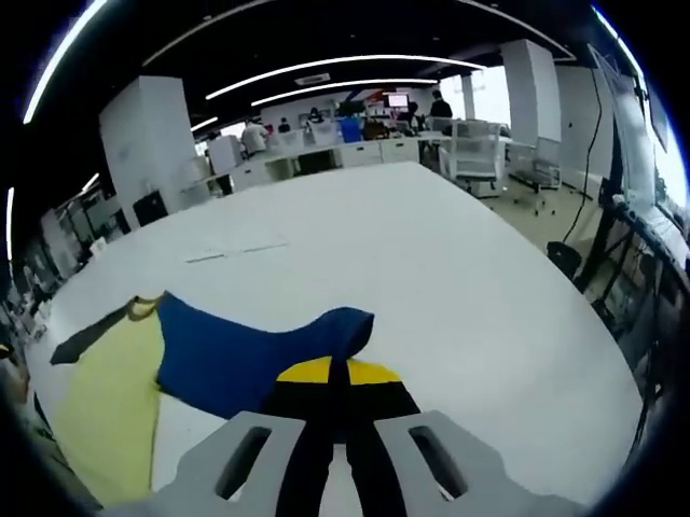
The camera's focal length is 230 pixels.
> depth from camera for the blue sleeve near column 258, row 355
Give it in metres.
0.228 metres
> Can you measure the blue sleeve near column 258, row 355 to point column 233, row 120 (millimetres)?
7050 millimetres
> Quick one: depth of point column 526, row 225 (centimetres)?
166.1 centimetres
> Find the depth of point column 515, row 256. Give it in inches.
11.4 inches
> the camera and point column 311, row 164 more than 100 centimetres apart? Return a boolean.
true
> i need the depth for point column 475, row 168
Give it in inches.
63.5 inches
